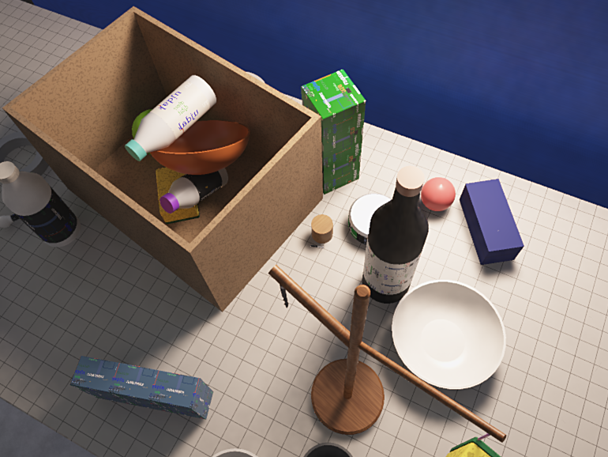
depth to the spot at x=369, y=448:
74.0 centimetres
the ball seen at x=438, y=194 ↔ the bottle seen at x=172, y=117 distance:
43.1 centimetres
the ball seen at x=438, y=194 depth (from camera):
86.3 centimetres
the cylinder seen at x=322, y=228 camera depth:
86.1 centimetres
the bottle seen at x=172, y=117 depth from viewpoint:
77.6 centimetres
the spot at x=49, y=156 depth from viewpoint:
81.5 centimetres
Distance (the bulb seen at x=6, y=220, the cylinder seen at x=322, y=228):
54.4 centimetres
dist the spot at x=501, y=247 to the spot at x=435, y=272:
10.7 centimetres
